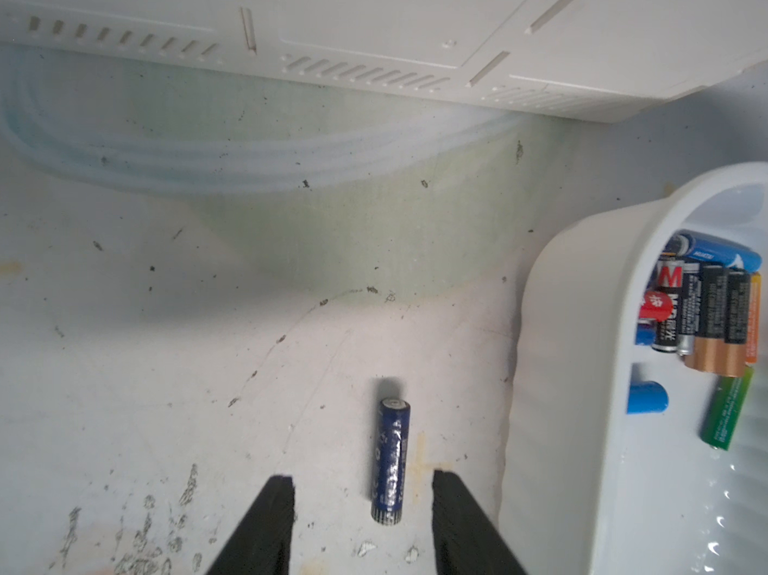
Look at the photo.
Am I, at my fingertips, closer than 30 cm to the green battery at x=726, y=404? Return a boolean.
True
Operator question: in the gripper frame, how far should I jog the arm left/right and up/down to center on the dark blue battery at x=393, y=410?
Right 1.2 cm; down 2.9 cm
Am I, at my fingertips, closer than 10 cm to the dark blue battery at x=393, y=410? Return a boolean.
True
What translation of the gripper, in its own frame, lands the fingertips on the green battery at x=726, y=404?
Right 18.6 cm; down 5.3 cm; forward 7.4 cm
